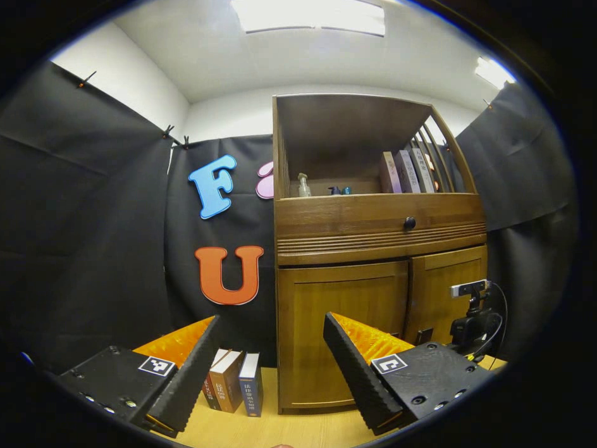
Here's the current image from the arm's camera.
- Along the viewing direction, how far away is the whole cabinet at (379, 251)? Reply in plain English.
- Relative to the camera, the whole cabinet at (379, 251) sits at a depth of 36.0 centimeters.
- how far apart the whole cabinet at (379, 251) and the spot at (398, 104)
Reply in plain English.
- The whole cabinet at (379, 251) and the spot at (398, 104) are 58.9 centimeters apart.
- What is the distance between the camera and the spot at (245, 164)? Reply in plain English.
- The camera sees the spot at (245, 164) at a depth of 90.3 centimeters.
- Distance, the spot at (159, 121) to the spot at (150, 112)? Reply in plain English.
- A straight line from the spot at (159, 121) to the spot at (150, 112) would be 11.9 centimeters long.
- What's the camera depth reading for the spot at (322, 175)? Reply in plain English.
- The depth of the spot at (322, 175) is 78.3 centimeters.
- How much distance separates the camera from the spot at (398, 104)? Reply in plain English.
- The range from the camera to the spot at (398, 104) is 52.3 centimeters.
